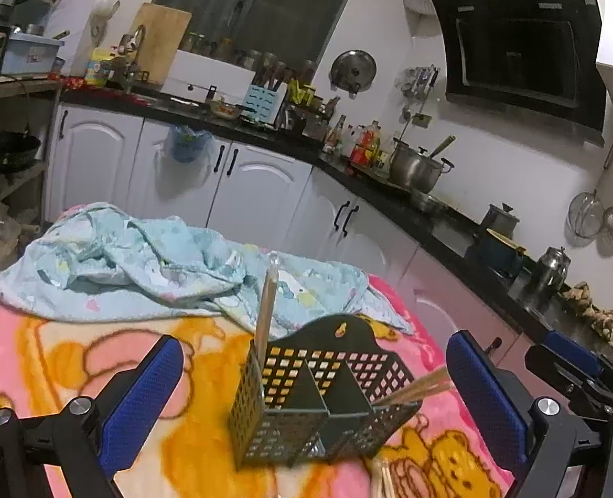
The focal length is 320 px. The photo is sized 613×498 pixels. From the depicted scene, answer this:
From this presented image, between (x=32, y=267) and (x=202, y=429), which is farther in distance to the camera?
(x=32, y=267)

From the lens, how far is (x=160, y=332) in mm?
395

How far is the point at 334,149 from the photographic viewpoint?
6.327 feet

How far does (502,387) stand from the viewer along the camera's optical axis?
0.08m

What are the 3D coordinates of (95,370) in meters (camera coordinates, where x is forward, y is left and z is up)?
(0.293, 0.241, -0.138)

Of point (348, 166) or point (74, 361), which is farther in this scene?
point (348, 166)

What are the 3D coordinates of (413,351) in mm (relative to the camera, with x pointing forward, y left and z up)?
(582, -209, -199)

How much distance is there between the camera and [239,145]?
136.6 cm

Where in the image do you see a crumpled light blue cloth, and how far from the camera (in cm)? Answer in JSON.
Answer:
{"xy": [143, 264], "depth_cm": 46.5}

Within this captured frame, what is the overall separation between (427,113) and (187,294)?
5.664ft

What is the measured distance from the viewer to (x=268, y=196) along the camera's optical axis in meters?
1.53

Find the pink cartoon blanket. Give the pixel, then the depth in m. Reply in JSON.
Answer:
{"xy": [49, 390], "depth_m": 0.237}

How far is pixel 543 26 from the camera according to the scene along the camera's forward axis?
72.5cm

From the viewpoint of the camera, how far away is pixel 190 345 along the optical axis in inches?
15.71

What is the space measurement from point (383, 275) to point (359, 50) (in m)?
1.61

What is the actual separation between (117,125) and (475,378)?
57.60 inches

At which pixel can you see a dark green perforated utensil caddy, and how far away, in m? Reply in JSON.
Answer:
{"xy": [311, 411], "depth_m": 0.249}

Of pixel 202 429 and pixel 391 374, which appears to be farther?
pixel 391 374

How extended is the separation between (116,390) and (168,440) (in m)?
0.26

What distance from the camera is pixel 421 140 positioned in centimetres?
168.0
